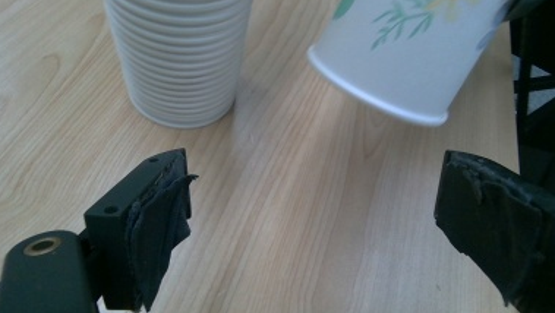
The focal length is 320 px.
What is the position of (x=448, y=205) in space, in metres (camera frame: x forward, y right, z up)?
(0.080, 0.044, -0.013)

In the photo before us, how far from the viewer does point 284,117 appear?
227 millimetres

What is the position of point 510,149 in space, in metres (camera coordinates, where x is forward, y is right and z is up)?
(0.263, 0.195, 0.006)

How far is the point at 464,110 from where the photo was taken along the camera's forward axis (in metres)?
0.28

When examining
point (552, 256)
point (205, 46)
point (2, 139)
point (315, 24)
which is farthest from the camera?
point (315, 24)

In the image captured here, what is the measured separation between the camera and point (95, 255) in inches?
2.46

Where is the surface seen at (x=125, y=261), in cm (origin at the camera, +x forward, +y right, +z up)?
(6.4, -3.1, -2.1)

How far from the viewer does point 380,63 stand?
0.11m

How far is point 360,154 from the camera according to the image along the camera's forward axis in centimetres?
22.5

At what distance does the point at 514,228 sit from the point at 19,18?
0.973 ft

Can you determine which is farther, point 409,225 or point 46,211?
point 409,225

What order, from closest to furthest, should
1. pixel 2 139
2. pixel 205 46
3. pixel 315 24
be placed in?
pixel 205 46, pixel 2 139, pixel 315 24

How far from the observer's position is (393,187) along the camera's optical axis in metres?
0.22

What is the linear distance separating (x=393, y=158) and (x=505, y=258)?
0.546ft

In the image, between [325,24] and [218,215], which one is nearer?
[218,215]

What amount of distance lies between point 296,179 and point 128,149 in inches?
4.09

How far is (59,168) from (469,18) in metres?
0.20

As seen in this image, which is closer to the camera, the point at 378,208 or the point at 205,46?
the point at 205,46

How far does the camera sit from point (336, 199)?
0.20m

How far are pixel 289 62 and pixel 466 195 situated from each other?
0.20 meters

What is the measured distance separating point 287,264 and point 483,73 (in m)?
0.28

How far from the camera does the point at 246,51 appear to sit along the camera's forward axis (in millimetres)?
251

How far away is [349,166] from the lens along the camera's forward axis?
218 millimetres
